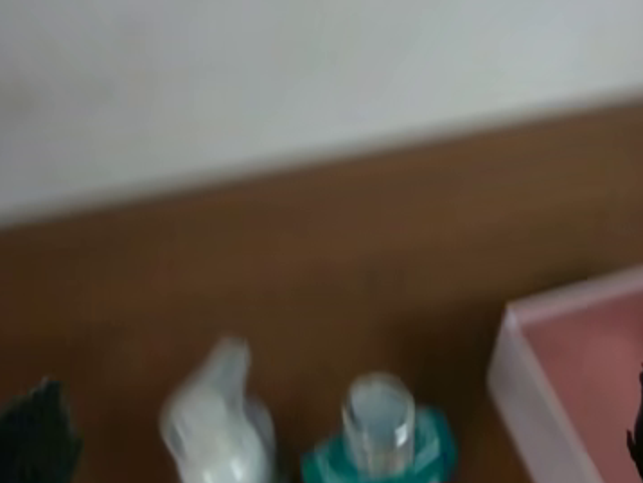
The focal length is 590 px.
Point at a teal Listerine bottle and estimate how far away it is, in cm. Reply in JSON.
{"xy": [376, 473], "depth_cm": 26.4}
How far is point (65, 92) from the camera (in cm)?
51.8
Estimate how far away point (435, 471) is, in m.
0.281
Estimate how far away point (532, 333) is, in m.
0.403
